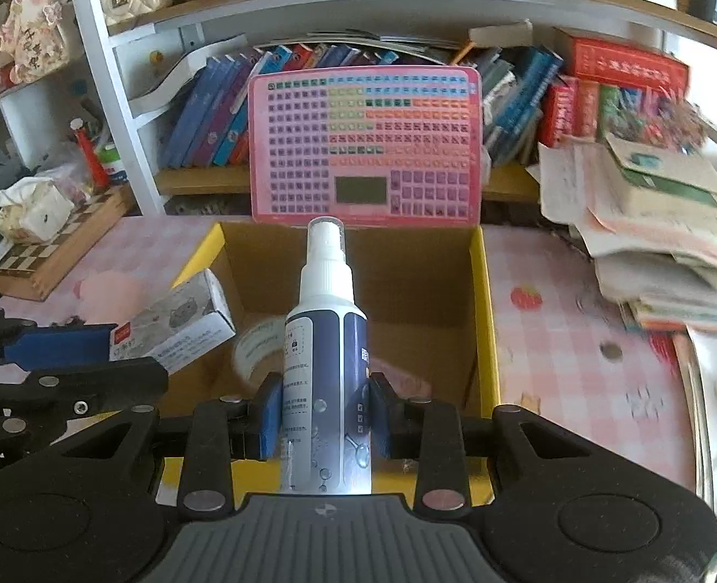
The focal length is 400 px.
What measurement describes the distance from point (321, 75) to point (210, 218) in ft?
0.92

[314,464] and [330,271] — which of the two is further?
[330,271]

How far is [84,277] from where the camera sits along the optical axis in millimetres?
523

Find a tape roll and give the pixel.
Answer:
[255,345]

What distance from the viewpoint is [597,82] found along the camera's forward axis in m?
0.48

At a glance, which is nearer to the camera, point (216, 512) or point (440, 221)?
point (216, 512)

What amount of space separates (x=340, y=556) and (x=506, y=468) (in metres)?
0.04

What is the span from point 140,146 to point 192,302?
55.9cm

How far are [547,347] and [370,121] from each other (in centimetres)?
35.2

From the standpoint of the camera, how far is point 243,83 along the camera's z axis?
1.807 feet

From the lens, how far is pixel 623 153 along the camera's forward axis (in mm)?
408

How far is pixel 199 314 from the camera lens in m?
0.14

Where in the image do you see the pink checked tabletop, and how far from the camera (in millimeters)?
(555, 337), 387 millimeters

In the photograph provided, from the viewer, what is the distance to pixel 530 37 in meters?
0.49

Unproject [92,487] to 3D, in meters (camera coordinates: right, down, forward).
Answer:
(-0.042, 0.032, 0.050)

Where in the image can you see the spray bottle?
(326,353)

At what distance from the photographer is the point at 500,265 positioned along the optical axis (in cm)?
48.0

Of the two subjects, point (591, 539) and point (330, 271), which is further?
point (330, 271)

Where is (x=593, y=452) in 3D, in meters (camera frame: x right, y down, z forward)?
(0.046, 0.031, 0.065)

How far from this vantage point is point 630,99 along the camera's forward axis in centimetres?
48.2
